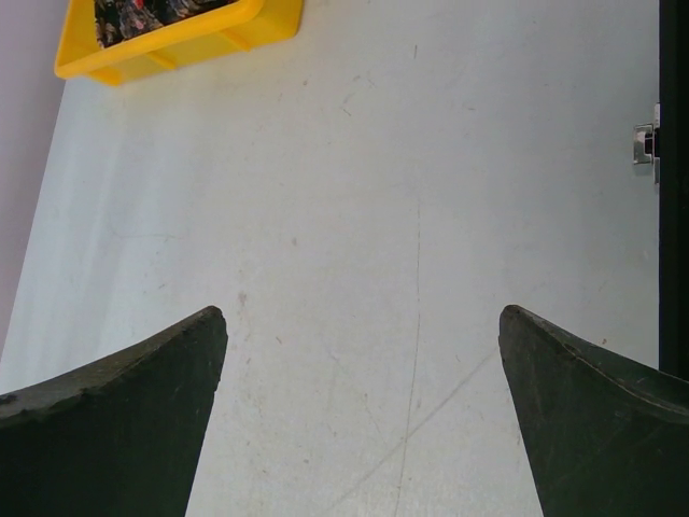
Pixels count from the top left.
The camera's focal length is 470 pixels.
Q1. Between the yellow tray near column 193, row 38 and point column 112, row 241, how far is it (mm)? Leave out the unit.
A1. 254

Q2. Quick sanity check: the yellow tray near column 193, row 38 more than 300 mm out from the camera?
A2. Yes

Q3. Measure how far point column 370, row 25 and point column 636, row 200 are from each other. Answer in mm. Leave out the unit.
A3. 238

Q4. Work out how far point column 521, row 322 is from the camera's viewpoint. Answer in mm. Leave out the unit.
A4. 126

